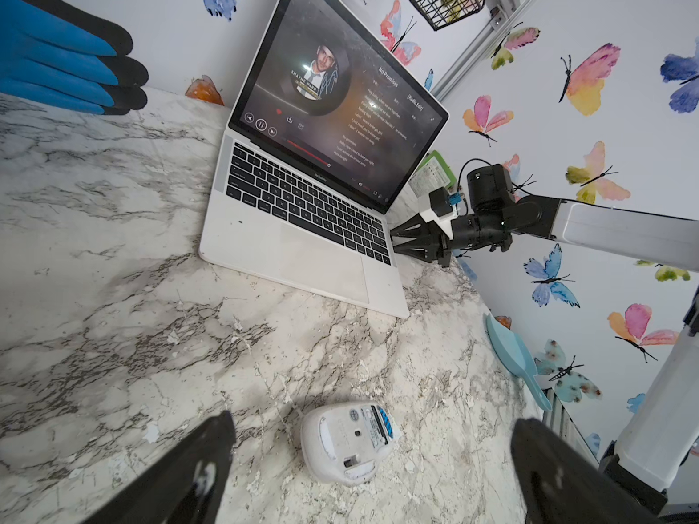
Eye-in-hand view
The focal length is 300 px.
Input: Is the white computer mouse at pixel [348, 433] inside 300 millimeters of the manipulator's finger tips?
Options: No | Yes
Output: Yes
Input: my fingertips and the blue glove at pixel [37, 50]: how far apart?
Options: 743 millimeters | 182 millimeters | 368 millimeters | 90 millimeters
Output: 368 millimeters
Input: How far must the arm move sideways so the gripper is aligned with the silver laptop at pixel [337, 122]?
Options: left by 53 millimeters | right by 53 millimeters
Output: left by 53 millimeters
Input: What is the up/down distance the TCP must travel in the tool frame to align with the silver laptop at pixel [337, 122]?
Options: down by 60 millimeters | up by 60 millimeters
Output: up by 60 millimeters
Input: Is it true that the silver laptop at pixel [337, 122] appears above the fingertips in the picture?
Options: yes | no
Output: yes
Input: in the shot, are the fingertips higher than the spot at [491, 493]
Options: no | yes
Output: yes
